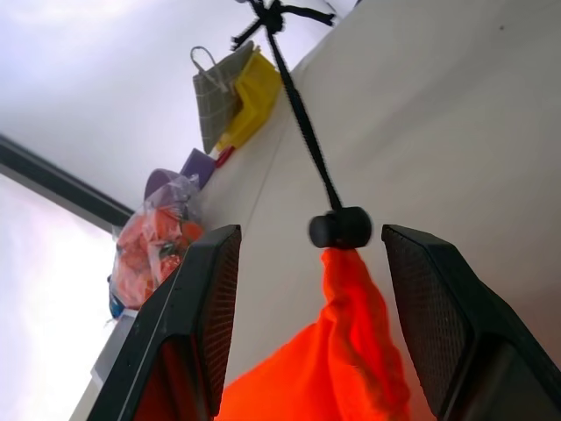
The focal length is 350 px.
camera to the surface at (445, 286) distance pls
2.6 inches

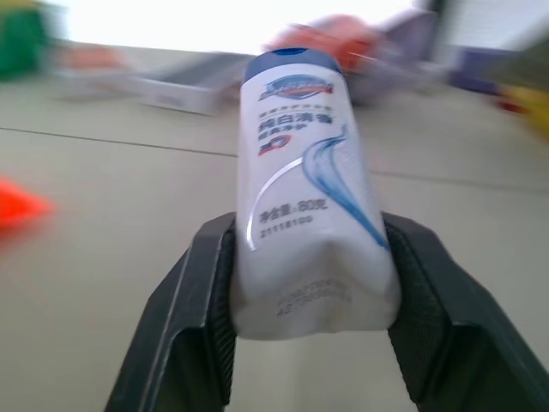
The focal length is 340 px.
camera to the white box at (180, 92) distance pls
14.2 inches

